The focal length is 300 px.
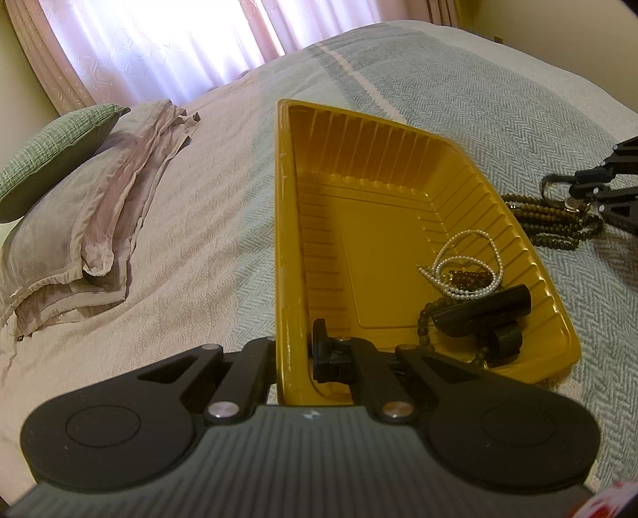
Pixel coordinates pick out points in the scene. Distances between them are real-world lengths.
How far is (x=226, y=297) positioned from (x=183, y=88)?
5.850ft

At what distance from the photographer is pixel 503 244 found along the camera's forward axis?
22.0cm

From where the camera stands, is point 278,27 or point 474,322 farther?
point 278,27

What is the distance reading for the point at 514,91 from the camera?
0.398 metres

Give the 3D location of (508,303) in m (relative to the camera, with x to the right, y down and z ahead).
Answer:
(0.138, 0.031, 0.174)

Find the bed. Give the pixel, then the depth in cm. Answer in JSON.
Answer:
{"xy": [199, 259], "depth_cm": 35.9}

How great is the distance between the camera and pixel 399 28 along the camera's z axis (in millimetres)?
862

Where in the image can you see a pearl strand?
(471, 265)

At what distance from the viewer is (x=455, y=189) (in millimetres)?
282

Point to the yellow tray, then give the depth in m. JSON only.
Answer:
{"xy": [459, 187], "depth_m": 0.278}

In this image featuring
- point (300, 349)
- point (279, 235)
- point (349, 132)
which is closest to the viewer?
point (300, 349)

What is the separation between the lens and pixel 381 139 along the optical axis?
0.274 m

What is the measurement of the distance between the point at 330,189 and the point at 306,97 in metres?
0.484

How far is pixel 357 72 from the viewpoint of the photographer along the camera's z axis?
65.6 cm

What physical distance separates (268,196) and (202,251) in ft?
0.384

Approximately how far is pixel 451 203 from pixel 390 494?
297 mm

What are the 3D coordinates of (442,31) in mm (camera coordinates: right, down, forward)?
(436, -770, 706)

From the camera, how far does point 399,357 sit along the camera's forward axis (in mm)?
90

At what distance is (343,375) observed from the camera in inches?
3.85

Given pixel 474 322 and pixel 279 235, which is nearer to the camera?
pixel 279 235
